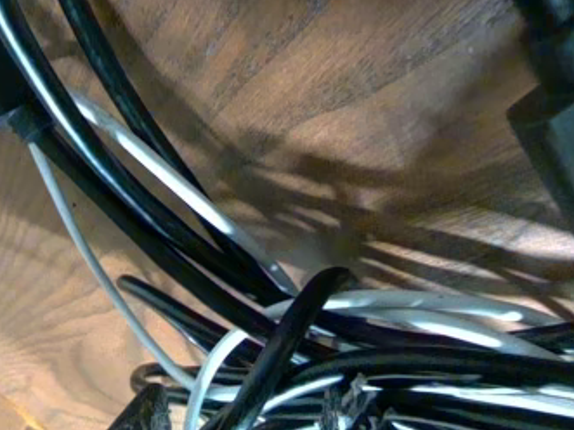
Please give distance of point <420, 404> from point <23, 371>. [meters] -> Around 0.491 m
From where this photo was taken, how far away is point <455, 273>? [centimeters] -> Around 10.1 cm
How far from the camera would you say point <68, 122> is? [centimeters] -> Around 9.2 cm
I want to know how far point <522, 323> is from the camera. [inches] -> Around 3.9 in
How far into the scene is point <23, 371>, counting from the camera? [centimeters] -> Around 50.1 cm
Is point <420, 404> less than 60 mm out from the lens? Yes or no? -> No
